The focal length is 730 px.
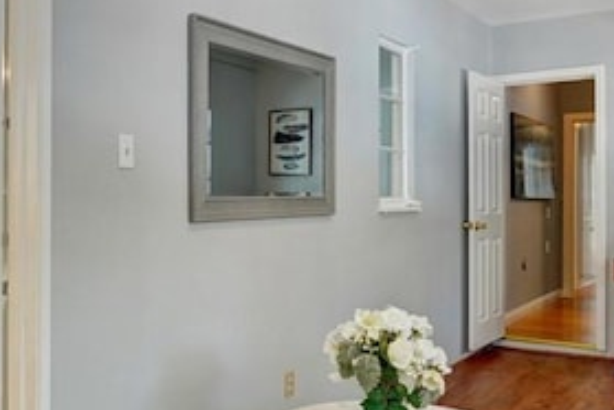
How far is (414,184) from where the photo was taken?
440cm

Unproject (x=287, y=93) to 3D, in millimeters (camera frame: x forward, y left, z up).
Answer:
(3263, 95, 500)

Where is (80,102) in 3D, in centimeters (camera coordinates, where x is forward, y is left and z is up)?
(213, 68, 31)

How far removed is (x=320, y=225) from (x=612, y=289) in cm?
287

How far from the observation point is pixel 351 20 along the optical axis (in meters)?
3.66

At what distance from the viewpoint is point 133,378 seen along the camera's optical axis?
2.34m

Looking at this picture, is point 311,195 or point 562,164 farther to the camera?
point 562,164

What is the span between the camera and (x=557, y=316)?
6998 millimetres

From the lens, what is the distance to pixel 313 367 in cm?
331

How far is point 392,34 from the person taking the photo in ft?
13.5

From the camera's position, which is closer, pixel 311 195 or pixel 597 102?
pixel 311 195

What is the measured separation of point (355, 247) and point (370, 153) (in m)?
0.52

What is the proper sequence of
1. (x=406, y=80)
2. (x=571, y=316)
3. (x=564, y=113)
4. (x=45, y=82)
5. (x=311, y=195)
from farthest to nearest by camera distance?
(x=564, y=113) > (x=571, y=316) > (x=406, y=80) > (x=311, y=195) > (x=45, y=82)

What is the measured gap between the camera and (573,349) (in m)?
5.42

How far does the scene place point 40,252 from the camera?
201 centimetres

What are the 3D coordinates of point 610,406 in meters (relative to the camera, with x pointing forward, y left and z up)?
(4.09, -1.61, -1.07)

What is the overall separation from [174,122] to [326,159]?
106 cm

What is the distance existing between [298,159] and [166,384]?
4.10 feet

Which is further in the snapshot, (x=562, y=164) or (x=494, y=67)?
(x=562, y=164)

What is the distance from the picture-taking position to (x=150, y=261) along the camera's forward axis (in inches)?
94.7

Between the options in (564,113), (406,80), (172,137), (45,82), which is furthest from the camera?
(564,113)

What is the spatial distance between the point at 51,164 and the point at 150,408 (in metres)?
0.90

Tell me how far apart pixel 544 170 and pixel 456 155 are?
3.03 m
